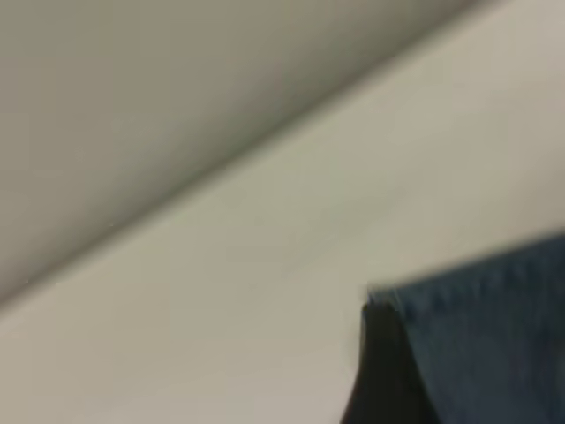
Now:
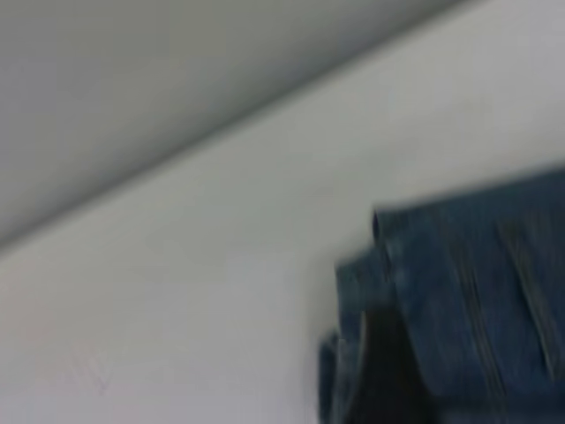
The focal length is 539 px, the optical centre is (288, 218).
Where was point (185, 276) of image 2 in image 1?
[137, 360]
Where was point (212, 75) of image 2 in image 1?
[174, 129]
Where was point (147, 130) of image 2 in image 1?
[103, 188]
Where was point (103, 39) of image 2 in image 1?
[47, 91]
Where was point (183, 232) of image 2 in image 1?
[136, 306]
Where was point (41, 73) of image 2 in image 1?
out of view
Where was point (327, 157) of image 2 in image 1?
[301, 219]
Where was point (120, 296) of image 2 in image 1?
[61, 383]
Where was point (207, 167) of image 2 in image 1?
[167, 230]
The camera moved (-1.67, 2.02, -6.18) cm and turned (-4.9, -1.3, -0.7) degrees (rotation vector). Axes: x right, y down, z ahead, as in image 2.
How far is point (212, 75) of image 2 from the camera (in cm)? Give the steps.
In image 1: (174, 129)
Lens distortion: small
With the camera's turn undone = (174, 129) rotated by (4.9, 1.3, 0.7) degrees = (186, 80)
Disparity in x = 186 - 212 = -26 px
Pixels from centre = 186 - 288 = -102 px
Depth = (focal length · move right - pixels from centre · move ahead) / disparity = (539 · (-1.67) - (-102) · (-6.18)) / (-26) = (-900.13 - 630.36) / (-26) = -1530.49 / (-26) = 58.9 cm
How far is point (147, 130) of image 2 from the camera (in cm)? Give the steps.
In image 1: (103, 188)
Lens distortion: small
With the camera's turn undone = (103, 188) rotated by (4.9, 1.3, 0.7) degrees = (116, 140)
Disparity in x = 116 - 147 = -31 px
Pixels from centre = 116 - 288 = -172 px
Depth = (focal length · move right - pixels from centre · move ahead) / disparity = (539 · (-1.67) - (-172) · (-6.18)) / (-31) = (-900.13 - 1062.96) / (-31) = -1963.09 / (-31) = 63.3 cm
